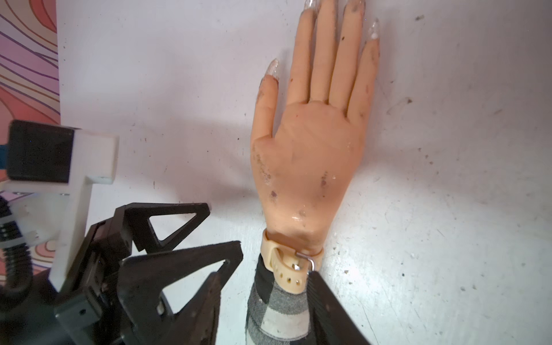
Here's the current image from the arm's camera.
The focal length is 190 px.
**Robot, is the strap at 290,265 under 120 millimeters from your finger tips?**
yep

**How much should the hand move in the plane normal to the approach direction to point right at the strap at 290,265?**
right by 16 millimeters, down by 35 millimeters

